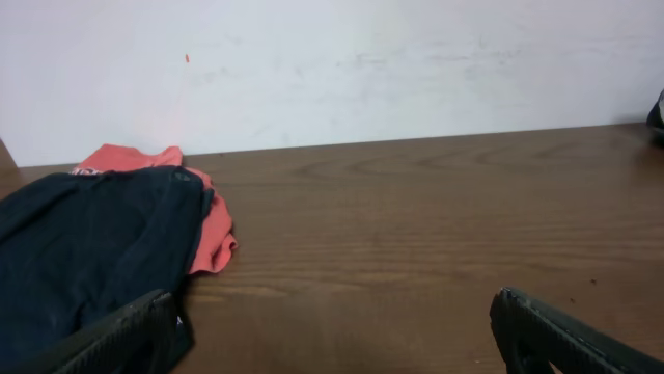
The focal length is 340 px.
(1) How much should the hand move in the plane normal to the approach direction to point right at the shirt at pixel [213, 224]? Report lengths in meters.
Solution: 0.140 left / 0.136 down
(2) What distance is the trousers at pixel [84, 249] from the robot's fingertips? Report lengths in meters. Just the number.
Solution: 0.297
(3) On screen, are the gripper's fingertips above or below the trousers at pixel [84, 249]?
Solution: below
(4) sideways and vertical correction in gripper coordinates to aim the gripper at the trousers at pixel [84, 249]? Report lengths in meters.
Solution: 0.220 left / 0.106 down
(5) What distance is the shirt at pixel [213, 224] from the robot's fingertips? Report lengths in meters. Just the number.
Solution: 0.323
